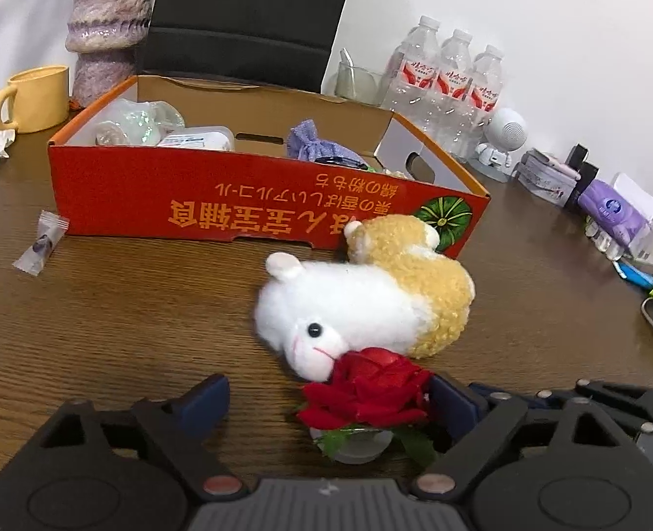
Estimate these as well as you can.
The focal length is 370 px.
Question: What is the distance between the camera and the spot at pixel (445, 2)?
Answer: 47.0 cm.

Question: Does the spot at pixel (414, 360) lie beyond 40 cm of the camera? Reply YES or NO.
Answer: NO.

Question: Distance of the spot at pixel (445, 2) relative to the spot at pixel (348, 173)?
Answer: 48.5 cm.

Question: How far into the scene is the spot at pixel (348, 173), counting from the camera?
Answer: 23.3 cm.

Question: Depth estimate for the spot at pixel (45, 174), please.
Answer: 27.2 cm.

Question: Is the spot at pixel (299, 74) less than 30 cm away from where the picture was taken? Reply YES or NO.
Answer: NO.

